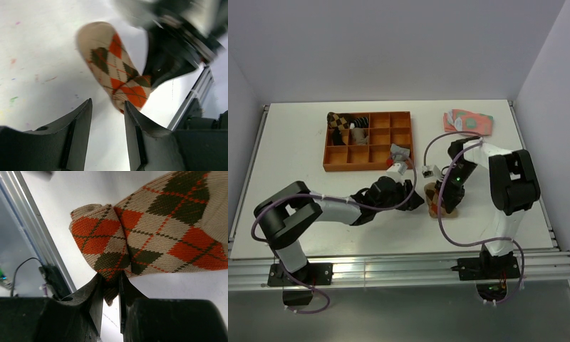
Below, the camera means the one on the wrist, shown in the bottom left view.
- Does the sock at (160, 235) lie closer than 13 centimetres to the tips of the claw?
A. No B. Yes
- B
